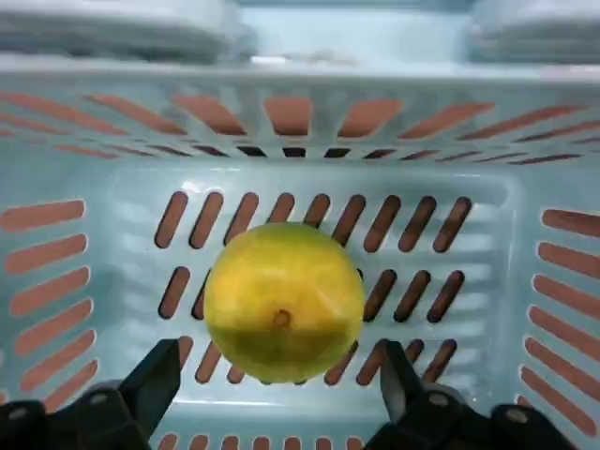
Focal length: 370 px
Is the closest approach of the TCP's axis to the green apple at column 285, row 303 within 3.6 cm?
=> yes
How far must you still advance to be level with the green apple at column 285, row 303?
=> 14 mm in the pointing direction.
